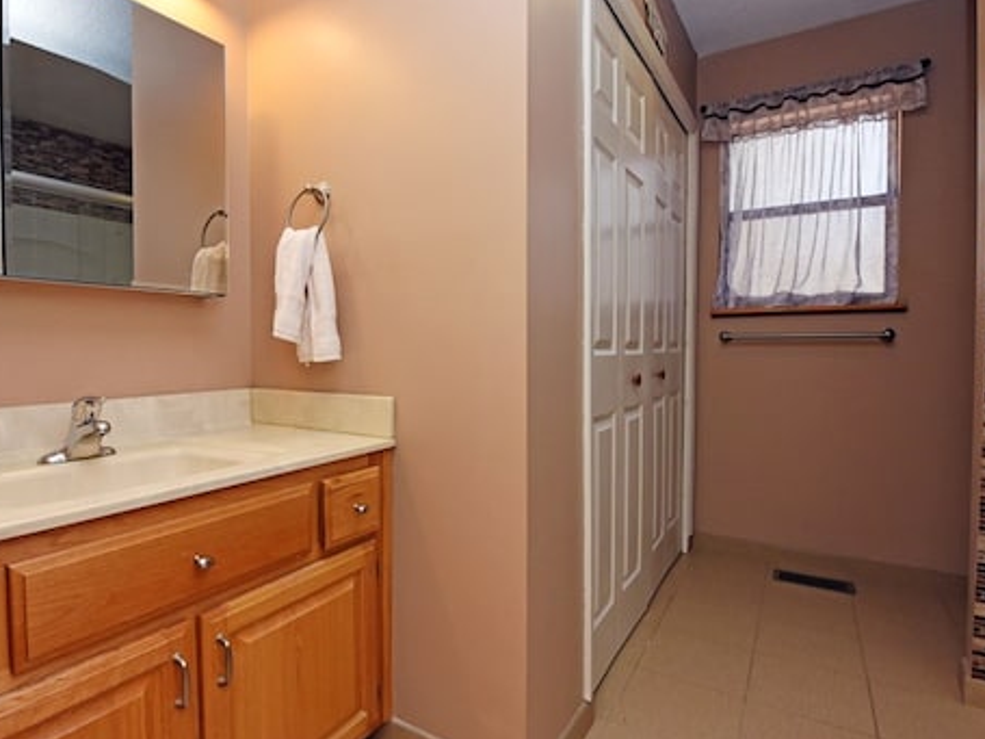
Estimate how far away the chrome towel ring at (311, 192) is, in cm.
155.6
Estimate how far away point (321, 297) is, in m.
1.50
